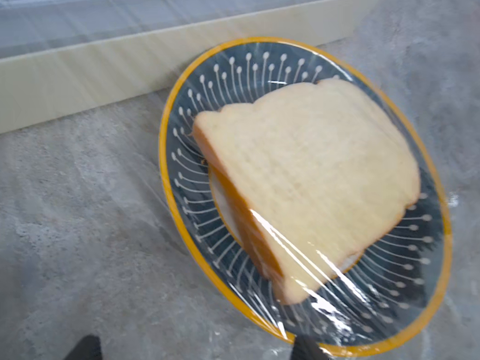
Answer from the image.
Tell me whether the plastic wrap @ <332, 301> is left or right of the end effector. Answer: Right
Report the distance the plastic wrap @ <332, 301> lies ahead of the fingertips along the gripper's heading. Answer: 5.7 centimetres
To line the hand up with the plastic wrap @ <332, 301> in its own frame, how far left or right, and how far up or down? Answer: 7.2 centimetres right, 4.6 centimetres down
